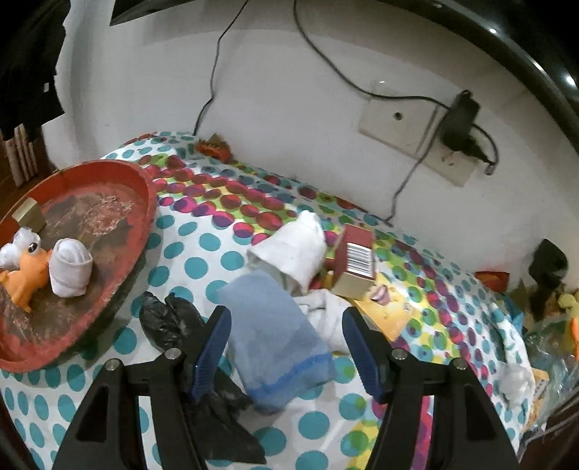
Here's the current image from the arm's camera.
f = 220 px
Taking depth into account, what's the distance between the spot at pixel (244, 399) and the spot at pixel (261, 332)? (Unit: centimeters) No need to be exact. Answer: 5
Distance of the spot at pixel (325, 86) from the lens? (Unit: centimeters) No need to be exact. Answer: 24
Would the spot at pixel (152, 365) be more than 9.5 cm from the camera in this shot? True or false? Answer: False
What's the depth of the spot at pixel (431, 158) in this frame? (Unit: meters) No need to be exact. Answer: 0.23
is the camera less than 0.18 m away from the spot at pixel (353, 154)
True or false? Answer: False
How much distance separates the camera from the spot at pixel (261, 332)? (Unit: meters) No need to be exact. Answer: 0.14
